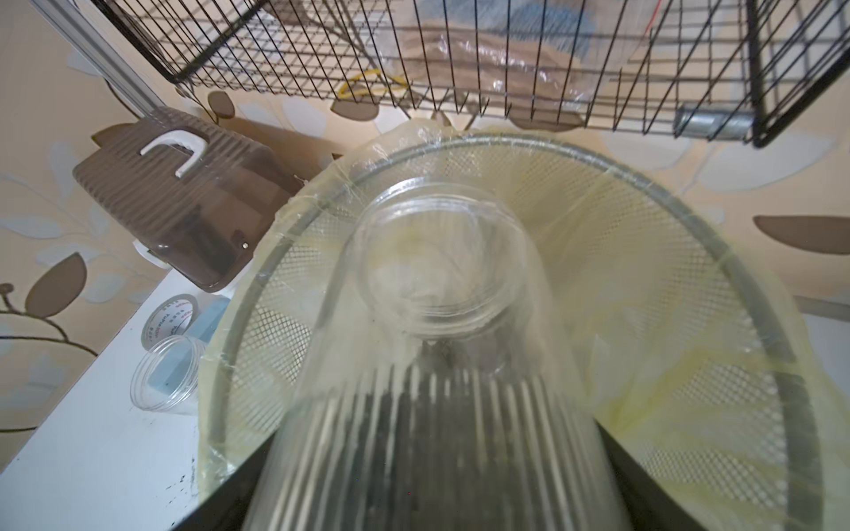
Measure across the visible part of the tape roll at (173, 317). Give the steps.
Actual size ≈ 10.2 cm
Edges: (142, 331), (198, 306)
Size in the image = √((198 - 142)² + (331 - 306)²) = 61 px
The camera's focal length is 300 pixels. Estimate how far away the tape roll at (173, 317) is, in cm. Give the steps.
Distance from the camera = focal length × actual size / size in the image = 300 × 10.2 / 61 = 50.2 cm
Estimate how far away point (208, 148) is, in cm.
42.5
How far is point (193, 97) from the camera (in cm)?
52.4
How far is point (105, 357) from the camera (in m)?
0.544
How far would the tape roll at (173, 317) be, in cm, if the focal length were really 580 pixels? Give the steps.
Distance from the camera = focal length × actual size / size in the image = 580 × 10.2 / 61 = 97.0 cm
